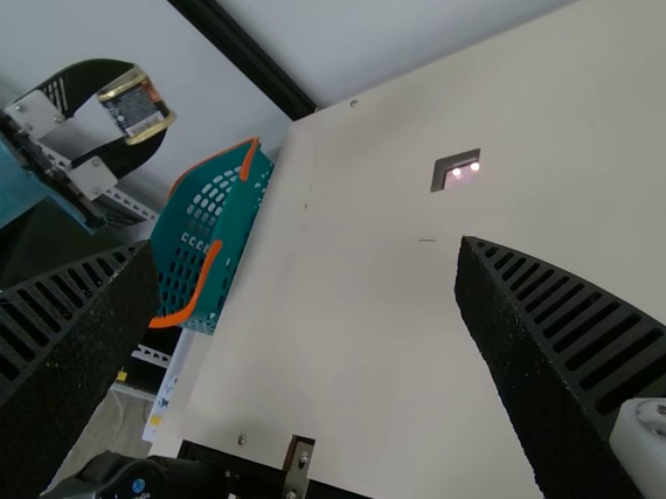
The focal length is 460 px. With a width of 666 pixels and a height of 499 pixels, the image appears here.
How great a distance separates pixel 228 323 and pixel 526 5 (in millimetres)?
627

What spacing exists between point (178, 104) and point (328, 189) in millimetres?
508

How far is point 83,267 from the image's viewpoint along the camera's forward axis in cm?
9.9

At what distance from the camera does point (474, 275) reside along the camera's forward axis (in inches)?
4.27

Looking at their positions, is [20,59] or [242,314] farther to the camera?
[20,59]

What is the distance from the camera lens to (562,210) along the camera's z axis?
1.460 ft

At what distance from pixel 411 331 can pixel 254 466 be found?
25.7 cm

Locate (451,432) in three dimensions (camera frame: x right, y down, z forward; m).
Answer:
(0.108, 0.167, 0.411)

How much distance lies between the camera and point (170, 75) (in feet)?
3.095

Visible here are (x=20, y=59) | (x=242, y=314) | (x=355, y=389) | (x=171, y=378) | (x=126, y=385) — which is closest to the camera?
(x=355, y=389)

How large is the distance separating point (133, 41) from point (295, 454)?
80.4 cm

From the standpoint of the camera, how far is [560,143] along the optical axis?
1.587 ft

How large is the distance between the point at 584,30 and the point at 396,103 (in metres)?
0.265

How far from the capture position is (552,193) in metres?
0.462

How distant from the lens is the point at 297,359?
22.96 inches

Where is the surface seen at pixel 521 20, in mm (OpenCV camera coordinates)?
(264, -320, 640)

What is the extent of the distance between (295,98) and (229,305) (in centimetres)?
39.8

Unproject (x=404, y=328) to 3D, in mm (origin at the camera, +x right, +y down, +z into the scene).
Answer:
(78, 87, 499)

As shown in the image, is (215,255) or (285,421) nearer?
(285,421)

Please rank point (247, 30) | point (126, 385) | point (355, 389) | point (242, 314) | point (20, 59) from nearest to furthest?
point (355, 389)
point (242, 314)
point (247, 30)
point (20, 59)
point (126, 385)

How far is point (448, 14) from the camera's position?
66.8 centimetres

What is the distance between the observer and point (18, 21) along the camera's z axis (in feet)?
2.986

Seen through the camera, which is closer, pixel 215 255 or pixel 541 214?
pixel 541 214
